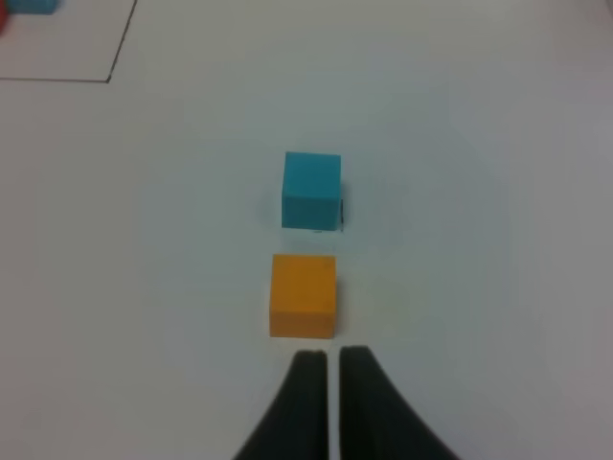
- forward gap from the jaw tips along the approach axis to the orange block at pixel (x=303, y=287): 0.220 meters
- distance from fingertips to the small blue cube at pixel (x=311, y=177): 0.299 meters
